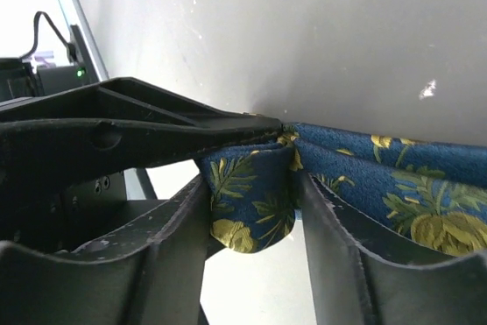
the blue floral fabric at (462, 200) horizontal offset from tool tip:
54 mm right
